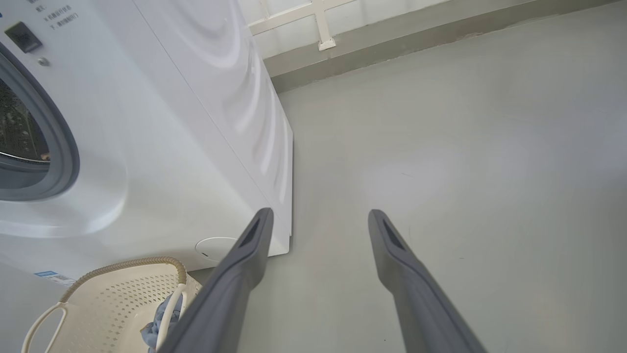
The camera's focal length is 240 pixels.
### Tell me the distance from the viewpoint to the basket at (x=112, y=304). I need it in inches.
about 18.2 in

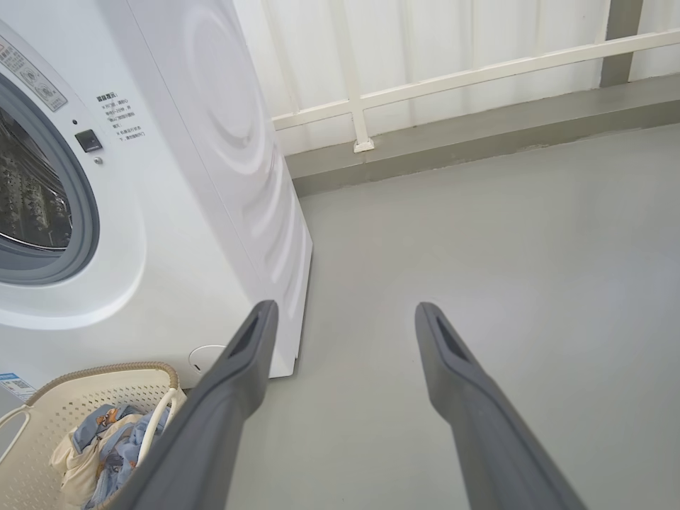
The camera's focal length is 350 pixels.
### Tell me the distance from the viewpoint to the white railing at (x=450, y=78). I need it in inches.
about 41.9 in

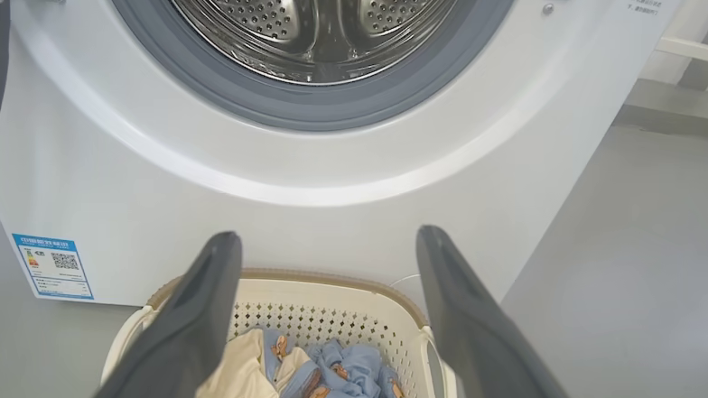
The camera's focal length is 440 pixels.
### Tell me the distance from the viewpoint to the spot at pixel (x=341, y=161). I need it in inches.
about 16.9 in

